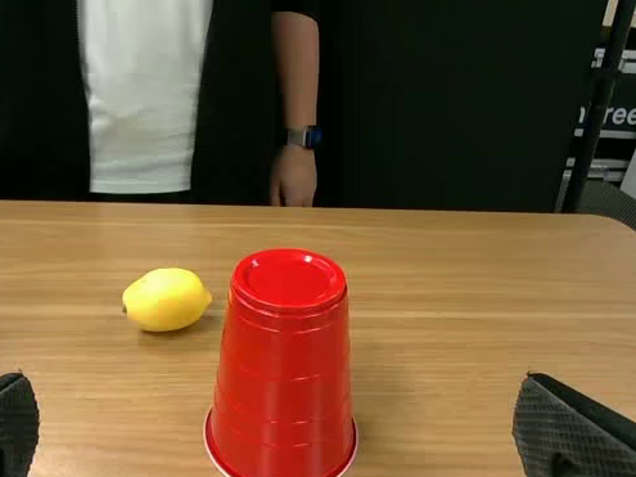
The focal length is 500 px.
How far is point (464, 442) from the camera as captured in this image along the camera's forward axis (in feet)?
1.081

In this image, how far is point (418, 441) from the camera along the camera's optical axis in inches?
12.87

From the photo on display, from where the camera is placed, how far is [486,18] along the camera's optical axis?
0.754m

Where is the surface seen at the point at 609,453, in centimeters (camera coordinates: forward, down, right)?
(7.3, 2.9, 4.0)

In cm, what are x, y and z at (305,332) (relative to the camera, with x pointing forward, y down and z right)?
(25.3, 4.7, -0.7)

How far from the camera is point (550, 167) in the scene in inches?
34.87

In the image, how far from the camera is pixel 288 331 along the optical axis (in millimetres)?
250

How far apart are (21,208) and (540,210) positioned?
835 mm

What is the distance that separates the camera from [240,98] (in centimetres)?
65.9

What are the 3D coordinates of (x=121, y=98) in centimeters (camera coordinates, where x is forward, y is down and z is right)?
(61.9, -18.2, -25.4)

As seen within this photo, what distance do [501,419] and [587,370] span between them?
100 millimetres

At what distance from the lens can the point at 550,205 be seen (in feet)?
3.034

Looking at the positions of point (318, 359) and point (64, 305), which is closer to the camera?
point (318, 359)

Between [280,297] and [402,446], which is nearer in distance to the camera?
[280,297]

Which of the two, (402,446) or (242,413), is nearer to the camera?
(242,413)

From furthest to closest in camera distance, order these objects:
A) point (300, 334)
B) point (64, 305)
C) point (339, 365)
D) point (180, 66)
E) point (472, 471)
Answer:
point (180, 66) → point (64, 305) → point (472, 471) → point (339, 365) → point (300, 334)

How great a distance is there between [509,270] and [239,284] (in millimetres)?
366

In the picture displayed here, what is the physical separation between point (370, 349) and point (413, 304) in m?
0.082

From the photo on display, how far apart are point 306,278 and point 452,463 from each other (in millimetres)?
151

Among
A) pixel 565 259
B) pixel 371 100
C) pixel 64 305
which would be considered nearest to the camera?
pixel 64 305

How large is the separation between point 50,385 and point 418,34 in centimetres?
66.8

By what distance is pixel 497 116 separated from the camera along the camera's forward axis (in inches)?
32.42

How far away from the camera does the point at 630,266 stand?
56.2cm
